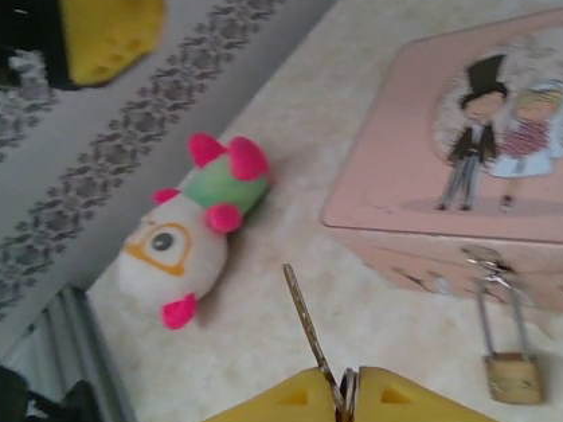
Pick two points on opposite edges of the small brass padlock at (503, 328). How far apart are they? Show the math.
Physical span ≈ 8.3 cm
Endpoints: (490, 259), (519, 404)
Apparent span = √((519 − 490)² + (404 − 259)²) = 148 px
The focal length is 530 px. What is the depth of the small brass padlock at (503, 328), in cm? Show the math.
Depth = focal length × physical span / apparent span = 530 × 8.3 / 148 = 29.7 cm
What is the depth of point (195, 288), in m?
0.495
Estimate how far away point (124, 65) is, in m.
0.262
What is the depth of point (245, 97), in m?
0.804
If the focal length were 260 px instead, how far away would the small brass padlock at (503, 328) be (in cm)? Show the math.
Depth = focal length × physical span / apparent span = 260 × 8.3 / 148 = 14.6 cm
